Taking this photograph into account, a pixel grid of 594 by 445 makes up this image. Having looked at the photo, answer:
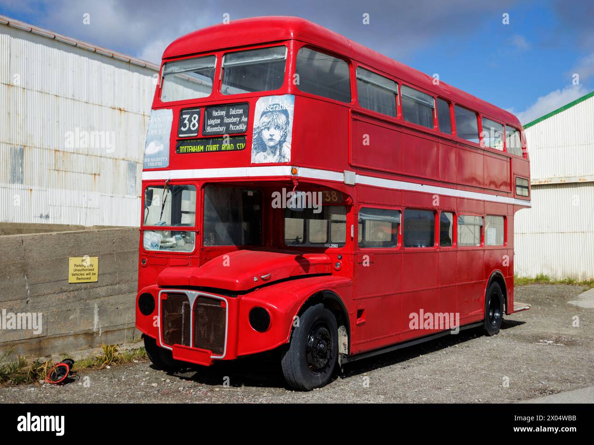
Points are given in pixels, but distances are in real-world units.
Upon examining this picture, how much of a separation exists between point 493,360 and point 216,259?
4673 millimetres

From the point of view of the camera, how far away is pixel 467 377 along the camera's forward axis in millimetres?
7739

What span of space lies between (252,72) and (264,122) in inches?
30.3

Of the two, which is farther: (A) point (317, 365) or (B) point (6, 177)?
(B) point (6, 177)

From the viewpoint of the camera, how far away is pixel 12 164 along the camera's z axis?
1401cm

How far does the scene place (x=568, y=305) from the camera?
15.8m

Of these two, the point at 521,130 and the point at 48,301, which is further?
the point at 521,130

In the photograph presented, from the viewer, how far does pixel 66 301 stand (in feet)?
27.1

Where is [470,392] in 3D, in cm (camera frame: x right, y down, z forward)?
(205, 200, 691)

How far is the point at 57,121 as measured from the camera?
1486 cm

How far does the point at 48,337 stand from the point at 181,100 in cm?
373

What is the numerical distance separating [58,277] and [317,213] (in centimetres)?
373

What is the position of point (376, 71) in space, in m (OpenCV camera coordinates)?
(1.10, -2.10, 8.16)

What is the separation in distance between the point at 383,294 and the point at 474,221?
3.45 meters

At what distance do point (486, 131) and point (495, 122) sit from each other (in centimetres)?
55

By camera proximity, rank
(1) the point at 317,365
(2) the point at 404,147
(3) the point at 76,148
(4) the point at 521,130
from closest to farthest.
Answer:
1. (1) the point at 317,365
2. (2) the point at 404,147
3. (4) the point at 521,130
4. (3) the point at 76,148

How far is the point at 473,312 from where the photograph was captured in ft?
35.5

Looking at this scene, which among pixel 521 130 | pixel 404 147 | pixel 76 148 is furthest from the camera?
pixel 76 148

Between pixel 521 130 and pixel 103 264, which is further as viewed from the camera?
pixel 521 130

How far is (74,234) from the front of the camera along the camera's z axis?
841 centimetres

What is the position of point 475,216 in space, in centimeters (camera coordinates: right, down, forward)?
(331, -11, 1087)

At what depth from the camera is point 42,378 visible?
23.9 ft

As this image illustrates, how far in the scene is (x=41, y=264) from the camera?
26.2 feet
